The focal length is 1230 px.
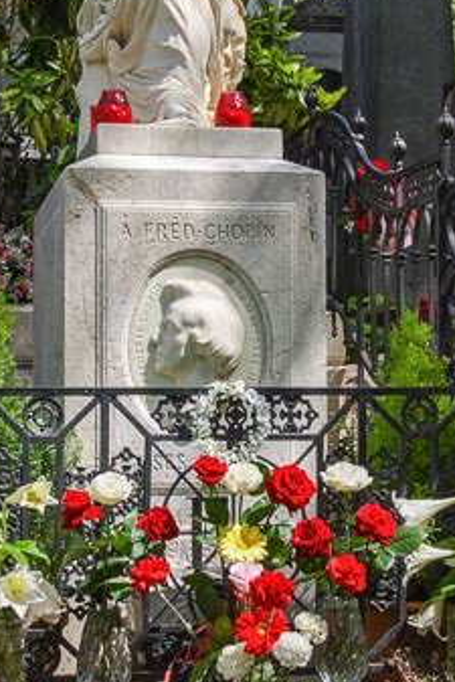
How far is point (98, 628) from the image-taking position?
391cm

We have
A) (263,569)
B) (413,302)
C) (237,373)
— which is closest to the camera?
(263,569)

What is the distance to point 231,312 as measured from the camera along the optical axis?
5.21 meters

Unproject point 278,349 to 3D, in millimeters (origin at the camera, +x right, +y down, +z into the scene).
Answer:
(217, 35, 5296)

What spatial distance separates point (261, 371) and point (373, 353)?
2707 mm

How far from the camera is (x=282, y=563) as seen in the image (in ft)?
12.6

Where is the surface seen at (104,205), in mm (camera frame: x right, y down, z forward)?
(-514, -564, 5132)

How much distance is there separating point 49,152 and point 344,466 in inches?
310

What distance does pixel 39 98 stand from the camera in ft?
35.3

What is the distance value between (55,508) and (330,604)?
3.28ft

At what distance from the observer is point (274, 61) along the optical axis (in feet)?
37.4

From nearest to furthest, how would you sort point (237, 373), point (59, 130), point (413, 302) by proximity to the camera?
point (237, 373), point (413, 302), point (59, 130)

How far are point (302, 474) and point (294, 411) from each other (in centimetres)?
74

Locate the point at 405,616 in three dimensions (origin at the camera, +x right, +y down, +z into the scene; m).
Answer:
(0.64, 0.99, 4.45)

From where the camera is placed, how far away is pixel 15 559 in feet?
12.6

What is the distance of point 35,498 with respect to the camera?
12.5 ft

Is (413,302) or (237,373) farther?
(413,302)

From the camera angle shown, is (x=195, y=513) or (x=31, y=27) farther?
(x=31, y=27)

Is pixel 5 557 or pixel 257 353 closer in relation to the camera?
pixel 5 557

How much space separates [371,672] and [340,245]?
16.3ft

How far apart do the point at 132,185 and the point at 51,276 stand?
66 centimetres

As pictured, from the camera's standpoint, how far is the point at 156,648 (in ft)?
14.0

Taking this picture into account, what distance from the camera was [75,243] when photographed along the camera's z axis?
5.09 metres
